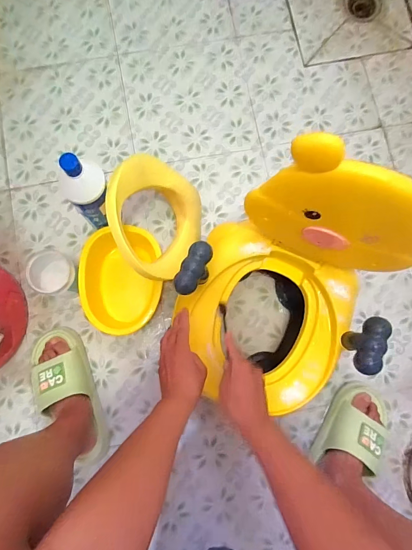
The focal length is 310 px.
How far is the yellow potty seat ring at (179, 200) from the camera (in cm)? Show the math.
Edge pixels: (153, 156), (153, 280)
Real span ≈ 23.6 cm
Span in the image = 280 - 156 = 124 px
Depth = focal length · real span / span in the image = 310 · 23.6 / 124 = 59.0 cm
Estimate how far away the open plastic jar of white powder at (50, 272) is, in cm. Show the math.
Edge pixels: (25, 272), (76, 272)
Real span ≈ 10.3 cm
Span in the image = 76 - 25 = 51 px
Depth = focal length · real span / span in the image = 310 · 10.3 / 51 = 62.6 cm
